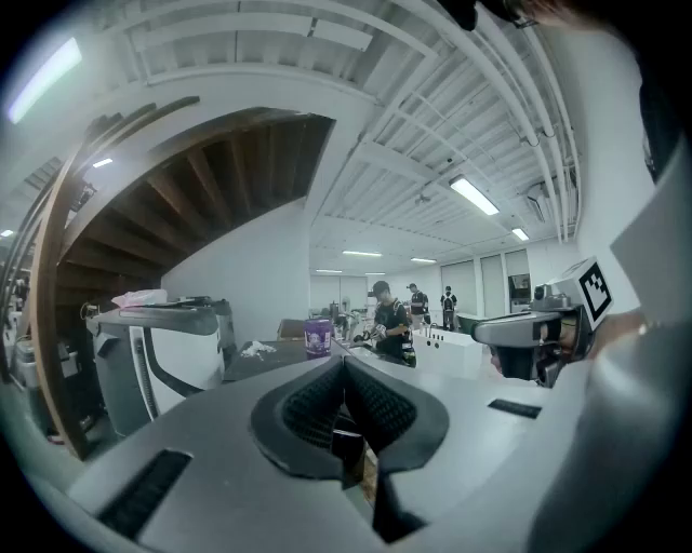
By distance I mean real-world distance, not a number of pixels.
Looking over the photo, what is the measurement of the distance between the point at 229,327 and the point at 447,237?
4825 millimetres

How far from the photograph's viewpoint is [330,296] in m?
4.70

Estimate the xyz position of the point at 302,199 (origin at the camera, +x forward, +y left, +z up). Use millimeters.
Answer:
(2055, 537, 1070)

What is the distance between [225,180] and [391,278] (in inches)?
212.84

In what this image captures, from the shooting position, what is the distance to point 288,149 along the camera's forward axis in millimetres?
1161

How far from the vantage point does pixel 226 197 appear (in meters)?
1.29

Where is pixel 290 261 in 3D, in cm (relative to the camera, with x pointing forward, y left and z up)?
(193.5, 62.9, 19.4)

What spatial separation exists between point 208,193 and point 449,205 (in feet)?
10.60

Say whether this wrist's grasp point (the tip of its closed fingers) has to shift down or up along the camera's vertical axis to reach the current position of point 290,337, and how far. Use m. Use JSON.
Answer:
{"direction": "down", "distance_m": 0.471}

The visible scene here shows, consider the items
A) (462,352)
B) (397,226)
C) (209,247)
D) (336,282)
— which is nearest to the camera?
(209,247)

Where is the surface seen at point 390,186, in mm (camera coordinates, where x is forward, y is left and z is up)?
(2052, -686, 1283)

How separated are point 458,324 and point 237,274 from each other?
239.40 inches

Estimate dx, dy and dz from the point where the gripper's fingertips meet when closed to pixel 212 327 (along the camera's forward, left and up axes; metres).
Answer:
(0.603, 0.694, -0.213)

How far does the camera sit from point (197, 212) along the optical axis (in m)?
1.15

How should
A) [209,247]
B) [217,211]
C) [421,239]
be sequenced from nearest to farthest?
[217,211]
[209,247]
[421,239]

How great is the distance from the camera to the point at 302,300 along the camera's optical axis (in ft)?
6.39

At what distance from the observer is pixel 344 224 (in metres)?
3.26

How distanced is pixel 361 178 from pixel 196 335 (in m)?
2.26

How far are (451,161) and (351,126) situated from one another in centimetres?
129.6

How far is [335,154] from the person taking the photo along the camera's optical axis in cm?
126.0

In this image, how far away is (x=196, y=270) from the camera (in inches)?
57.76

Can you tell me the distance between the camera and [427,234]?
12.440 ft

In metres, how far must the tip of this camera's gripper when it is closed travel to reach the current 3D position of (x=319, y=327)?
0.75

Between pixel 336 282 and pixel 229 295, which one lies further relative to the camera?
pixel 336 282

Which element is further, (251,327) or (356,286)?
(356,286)

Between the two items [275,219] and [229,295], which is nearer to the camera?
[229,295]

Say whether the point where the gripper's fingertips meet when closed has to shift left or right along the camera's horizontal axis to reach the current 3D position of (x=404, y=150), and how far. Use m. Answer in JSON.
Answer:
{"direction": "right", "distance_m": 0.673}
